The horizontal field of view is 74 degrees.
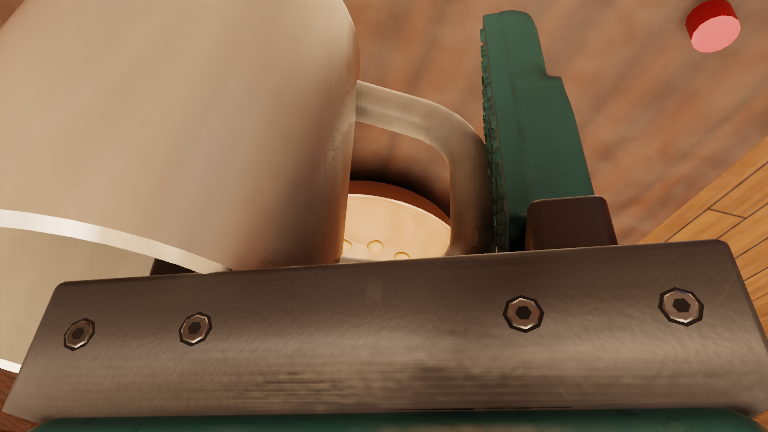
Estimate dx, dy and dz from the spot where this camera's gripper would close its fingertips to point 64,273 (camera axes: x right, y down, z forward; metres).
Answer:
(-0.087, 0.046, 0.008)

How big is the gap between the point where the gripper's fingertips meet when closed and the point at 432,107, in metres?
0.015

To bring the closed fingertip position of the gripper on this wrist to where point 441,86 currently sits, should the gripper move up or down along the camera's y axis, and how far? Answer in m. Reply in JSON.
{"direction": "up", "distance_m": 0.083}

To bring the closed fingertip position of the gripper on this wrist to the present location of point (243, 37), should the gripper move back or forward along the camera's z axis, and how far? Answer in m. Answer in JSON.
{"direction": "back", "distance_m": 0.028}

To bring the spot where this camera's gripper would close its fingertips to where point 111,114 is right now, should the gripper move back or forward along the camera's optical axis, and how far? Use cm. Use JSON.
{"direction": "back", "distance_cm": 4.9}

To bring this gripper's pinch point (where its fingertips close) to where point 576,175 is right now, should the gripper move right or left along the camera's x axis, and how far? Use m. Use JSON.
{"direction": "right", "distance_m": 0.028}

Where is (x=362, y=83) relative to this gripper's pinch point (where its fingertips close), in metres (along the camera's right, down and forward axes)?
(-0.008, -0.006, 0.014)

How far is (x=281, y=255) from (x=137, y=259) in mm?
86

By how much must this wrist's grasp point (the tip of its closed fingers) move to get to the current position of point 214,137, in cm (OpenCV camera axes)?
(-3.0, 1.8, -4.3)

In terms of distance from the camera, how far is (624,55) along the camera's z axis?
406mm

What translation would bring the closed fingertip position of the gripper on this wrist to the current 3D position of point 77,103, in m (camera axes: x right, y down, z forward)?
(-0.049, 0.014, -0.049)

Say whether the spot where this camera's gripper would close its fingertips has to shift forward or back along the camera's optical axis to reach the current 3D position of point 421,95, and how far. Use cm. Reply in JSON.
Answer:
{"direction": "forward", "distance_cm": 33.6}

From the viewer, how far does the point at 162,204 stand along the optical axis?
7.4cm

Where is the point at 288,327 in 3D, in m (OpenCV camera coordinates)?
(-0.013, 0.015, 0.067)

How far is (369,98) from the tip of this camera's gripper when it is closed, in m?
0.013

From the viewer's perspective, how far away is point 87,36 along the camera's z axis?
0.287 feet

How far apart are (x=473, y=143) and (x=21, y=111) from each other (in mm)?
95

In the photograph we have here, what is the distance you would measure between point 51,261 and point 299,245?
8.5cm

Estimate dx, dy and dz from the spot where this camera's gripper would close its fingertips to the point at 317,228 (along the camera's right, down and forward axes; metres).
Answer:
(-0.015, 0.033, -0.030)

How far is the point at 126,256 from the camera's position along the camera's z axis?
0.149m
